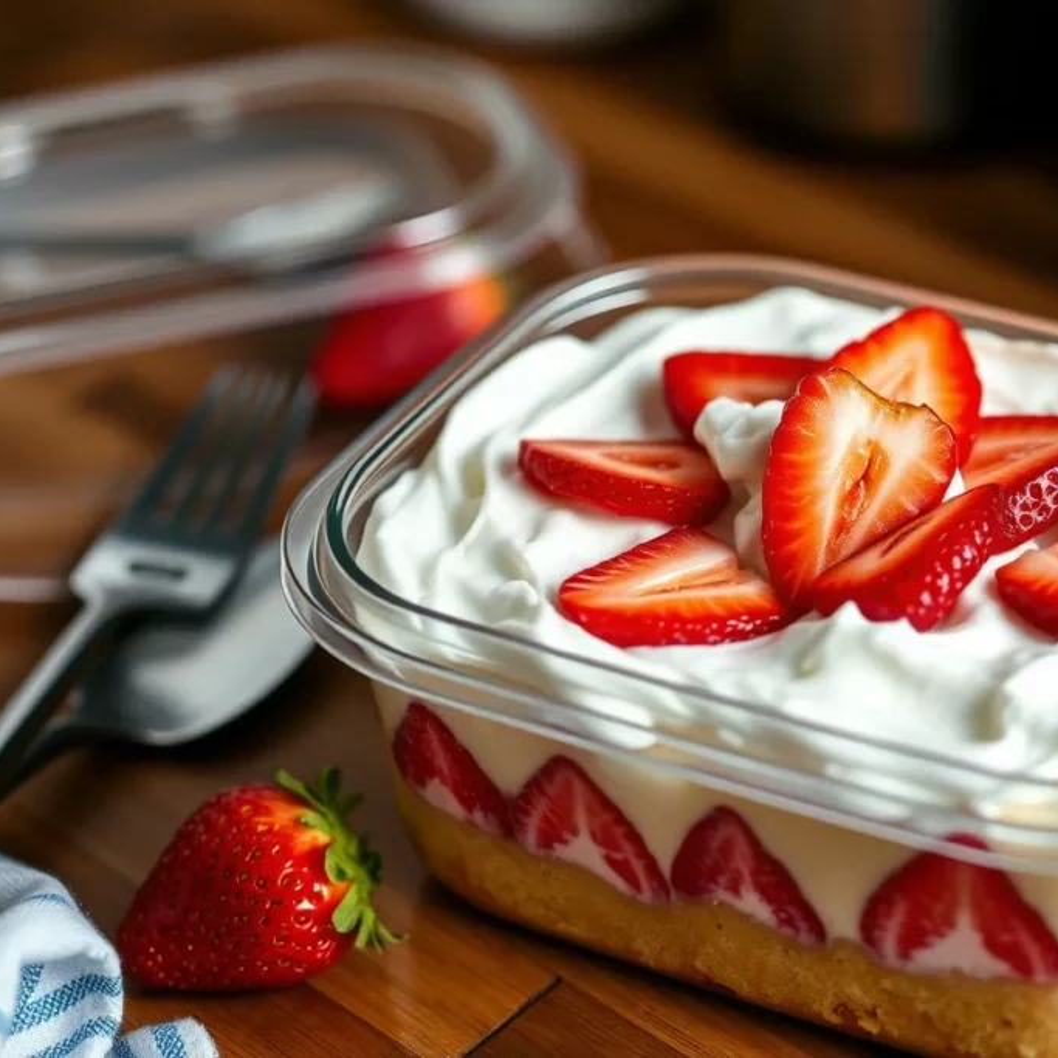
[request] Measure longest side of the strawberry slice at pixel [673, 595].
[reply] About 0.032m
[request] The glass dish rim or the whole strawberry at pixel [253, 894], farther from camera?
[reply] The glass dish rim
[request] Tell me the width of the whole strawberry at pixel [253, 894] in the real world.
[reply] About 0.030m
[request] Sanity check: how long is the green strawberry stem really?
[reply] About 0.028m
